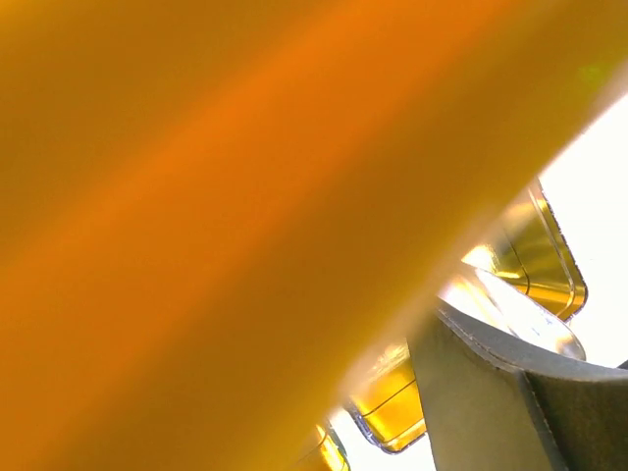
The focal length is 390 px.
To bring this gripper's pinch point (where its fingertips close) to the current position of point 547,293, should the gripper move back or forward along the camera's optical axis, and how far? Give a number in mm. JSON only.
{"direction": "forward", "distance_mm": 118}

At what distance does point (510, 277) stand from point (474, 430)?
0.801ft

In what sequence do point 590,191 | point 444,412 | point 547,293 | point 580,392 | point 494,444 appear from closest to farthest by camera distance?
1. point 580,392
2. point 494,444
3. point 444,412
4. point 547,293
5. point 590,191

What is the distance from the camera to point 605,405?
0.047m

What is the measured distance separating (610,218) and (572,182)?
4.9 centimetres

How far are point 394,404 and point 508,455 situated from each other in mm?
150

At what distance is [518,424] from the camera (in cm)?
6.2

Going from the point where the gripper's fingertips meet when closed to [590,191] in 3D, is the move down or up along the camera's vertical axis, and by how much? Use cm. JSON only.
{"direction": "up", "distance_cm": 5.8}

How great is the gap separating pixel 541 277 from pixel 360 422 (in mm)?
170

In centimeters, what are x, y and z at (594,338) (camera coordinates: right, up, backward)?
(22.7, -8.0, -31.1)

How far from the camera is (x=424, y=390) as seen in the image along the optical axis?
0.112 metres

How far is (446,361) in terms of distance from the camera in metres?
0.093

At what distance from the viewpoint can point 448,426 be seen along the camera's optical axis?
0.092 meters

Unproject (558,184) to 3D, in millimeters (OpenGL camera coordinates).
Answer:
(192, 44, -302)

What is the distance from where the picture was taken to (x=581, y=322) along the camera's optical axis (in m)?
0.307

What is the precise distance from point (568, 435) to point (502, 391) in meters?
0.012

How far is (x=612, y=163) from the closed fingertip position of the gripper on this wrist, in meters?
0.312

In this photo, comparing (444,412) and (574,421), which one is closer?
(574,421)

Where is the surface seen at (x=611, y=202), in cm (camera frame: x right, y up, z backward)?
(24.5, 3.1, -31.5)

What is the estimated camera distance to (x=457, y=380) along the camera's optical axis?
0.086 meters

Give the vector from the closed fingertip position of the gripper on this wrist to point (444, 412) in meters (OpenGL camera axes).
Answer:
(0.038, -0.024, 0.054)

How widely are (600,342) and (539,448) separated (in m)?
0.325

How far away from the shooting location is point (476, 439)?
77 millimetres

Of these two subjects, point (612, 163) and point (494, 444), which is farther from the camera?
point (612, 163)

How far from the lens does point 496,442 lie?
0.070 meters

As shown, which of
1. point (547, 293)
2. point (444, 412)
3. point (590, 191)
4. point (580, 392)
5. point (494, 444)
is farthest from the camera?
point (590, 191)

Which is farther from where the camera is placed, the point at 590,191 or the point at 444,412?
the point at 590,191
